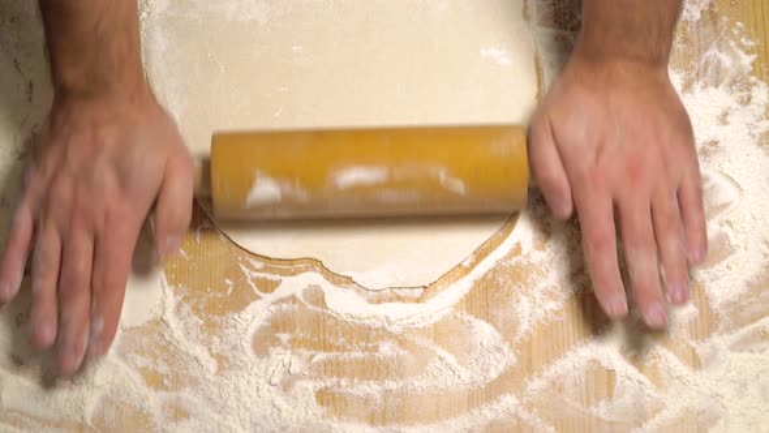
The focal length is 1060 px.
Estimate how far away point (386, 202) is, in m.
0.76
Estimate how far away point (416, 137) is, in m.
0.76
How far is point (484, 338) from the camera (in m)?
0.79
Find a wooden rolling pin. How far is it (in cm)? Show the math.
Pixel: (365, 172)
Edge pixels: (196, 180), (527, 167)
Span in pixels = sqrt((527 - 196)**2 + (180 - 167)**2) = 331 px
Physical span ~ 23.5 cm
Depth = focal length * physical span / span in pixels = 1060 * 23.5 / 331 = 75.3 cm
